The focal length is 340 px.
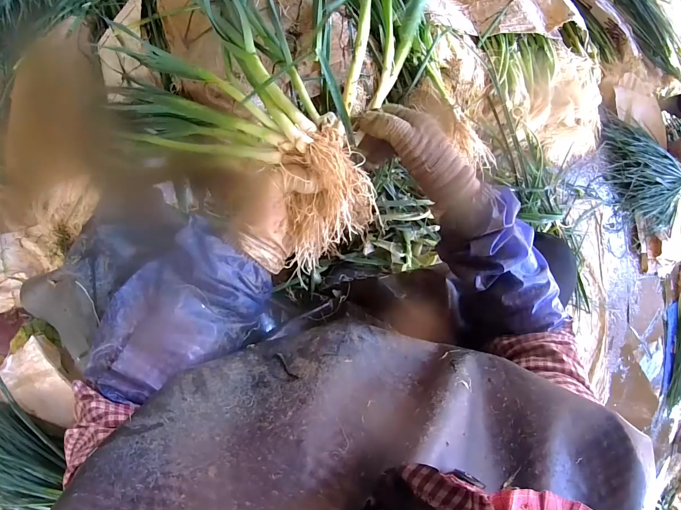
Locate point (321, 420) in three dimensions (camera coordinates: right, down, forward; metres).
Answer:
(-0.012, 0.109, 0.206)

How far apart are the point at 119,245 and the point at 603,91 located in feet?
5.671

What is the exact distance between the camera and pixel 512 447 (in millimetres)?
165

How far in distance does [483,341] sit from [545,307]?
8.6 centimetres

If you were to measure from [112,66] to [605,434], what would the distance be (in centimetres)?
90.3

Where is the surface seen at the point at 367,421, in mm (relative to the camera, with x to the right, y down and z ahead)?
(20, 113, 214)

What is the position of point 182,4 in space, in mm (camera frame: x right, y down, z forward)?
(-268, -457, 438)

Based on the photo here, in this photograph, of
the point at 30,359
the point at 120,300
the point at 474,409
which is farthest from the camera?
the point at 30,359

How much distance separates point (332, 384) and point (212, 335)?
4.71 inches

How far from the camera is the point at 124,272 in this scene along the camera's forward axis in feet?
0.976

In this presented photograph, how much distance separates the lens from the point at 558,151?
89.9cm

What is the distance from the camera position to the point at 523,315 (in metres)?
0.325

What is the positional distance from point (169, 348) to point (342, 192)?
0.203 m

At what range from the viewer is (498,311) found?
33.7 cm

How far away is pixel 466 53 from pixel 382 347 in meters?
0.627

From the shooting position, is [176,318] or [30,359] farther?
[30,359]

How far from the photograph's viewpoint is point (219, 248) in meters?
0.289

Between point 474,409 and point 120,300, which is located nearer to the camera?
point 474,409

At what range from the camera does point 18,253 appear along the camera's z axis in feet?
1.889

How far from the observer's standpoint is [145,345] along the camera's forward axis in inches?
10.12

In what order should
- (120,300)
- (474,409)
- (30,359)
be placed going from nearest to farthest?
(474,409) → (120,300) → (30,359)

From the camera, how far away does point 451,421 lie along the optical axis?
175mm
